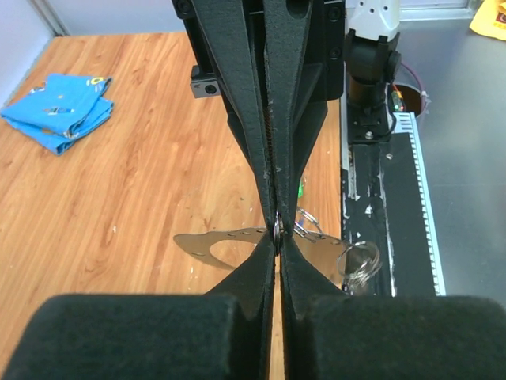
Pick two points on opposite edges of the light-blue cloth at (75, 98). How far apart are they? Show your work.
Physical size: about 19.0 cm
Edge pixels: (27, 135), (104, 77)
Apparent size = sqrt((104 - 27)^2 + (135 - 77)^2) = 96 px
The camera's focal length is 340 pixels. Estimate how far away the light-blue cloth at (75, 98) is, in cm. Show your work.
Depth = focal length * physical size / apparent size = 340 * 19.0 / 96 = 67.3 cm
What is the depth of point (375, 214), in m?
0.511
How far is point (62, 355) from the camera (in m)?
0.031
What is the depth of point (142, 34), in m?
0.821
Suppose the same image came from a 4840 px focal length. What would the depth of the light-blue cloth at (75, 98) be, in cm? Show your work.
Depth = focal length * physical size / apparent size = 4840 * 19.0 / 96 = 957.9 cm
